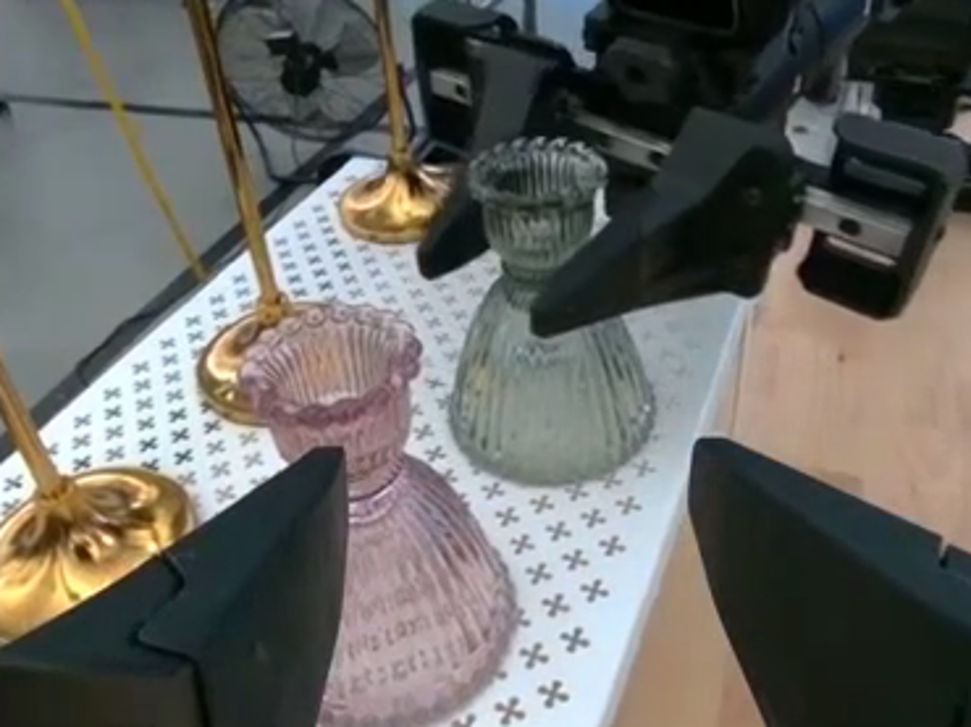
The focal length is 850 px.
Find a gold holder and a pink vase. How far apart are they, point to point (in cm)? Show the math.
Gold holder: pixel (103, 515), depth ≈ 24.5 cm
Pink vase: pixel (331, 368), depth ≈ 17.8 cm
Difference across the image ≈ 8.7 cm
Depth difference = 24.5 − 17.8 = 6.7 cm
Straight-line distance = √(difference across the image² + depth difference²) = √(8.7² + 6.7²) = 11.0 cm
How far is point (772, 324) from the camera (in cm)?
52.3
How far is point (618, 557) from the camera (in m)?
0.235
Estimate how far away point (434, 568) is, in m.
0.198
